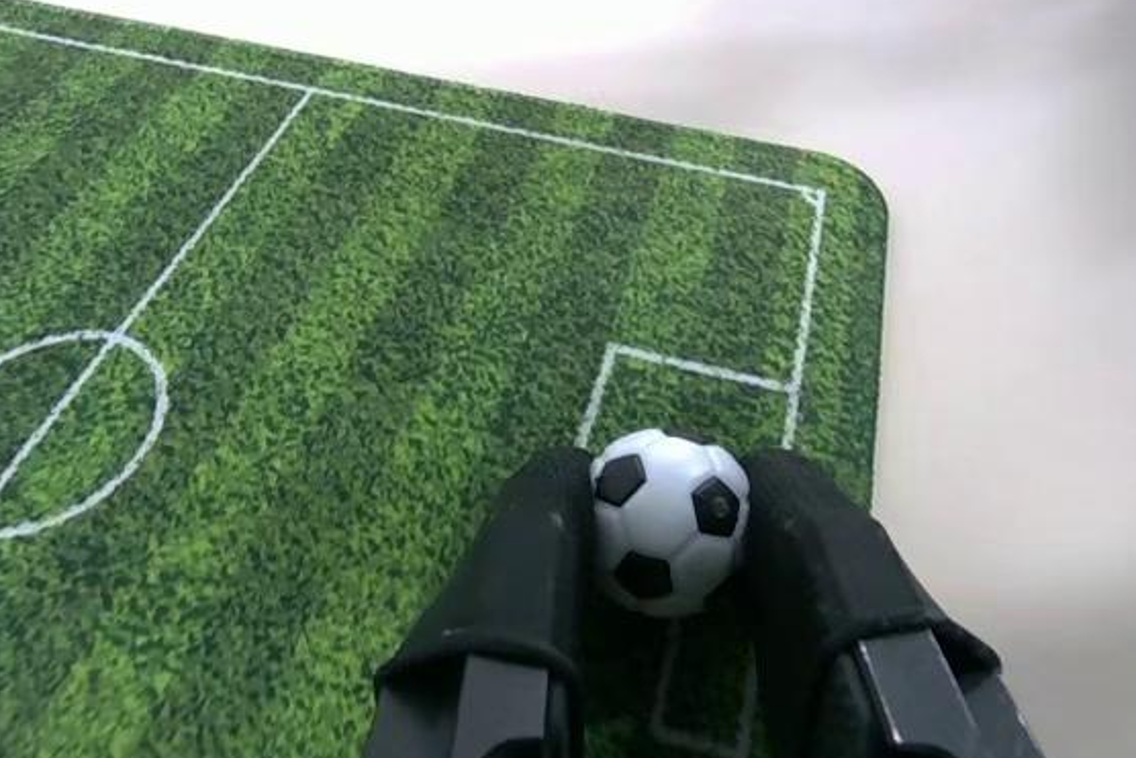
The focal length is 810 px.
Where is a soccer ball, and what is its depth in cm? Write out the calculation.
Pixel: (665, 522)
Edge pixels: (670, 436), (670, 618)
Size in pixels = 618 - 436 = 182 px
Real size ≈ 2.1 cm
Distance from the camera = focal length * real size / size in pixels = 810 * 2.1 / 182 = 9.3 cm
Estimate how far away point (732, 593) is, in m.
0.098
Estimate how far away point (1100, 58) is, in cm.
17.8
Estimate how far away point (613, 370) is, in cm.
11.9
